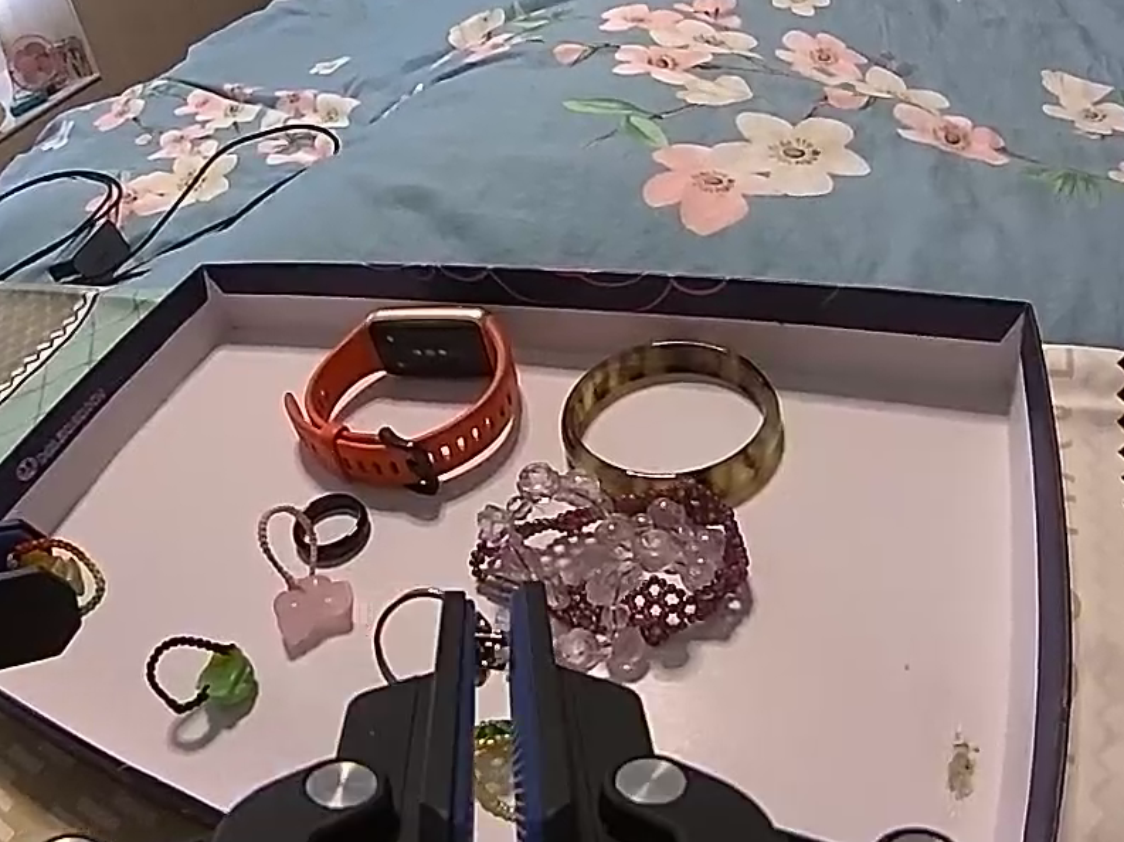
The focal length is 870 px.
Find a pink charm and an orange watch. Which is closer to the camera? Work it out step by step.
Pink charm: at (309, 608), depth: about 21.9 cm
Orange watch: at (435, 339), depth: about 28.0 cm
Depths: 21.9 < 28.0
Answer: pink charm
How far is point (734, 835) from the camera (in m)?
0.07
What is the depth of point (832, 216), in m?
0.44
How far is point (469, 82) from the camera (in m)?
0.65
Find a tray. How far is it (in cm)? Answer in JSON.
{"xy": [892, 678], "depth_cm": 17.2}
